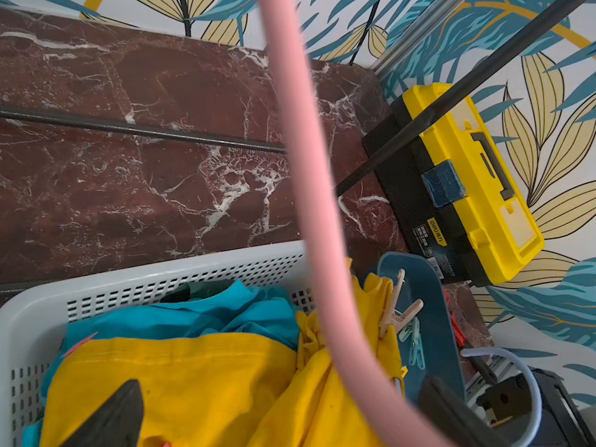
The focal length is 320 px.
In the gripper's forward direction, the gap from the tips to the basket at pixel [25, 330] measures 11.5 centimeters.
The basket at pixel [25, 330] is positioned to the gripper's left.
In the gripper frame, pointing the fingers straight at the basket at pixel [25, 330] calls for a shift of 19.5 centimeters left and 9.7 centimeters down.
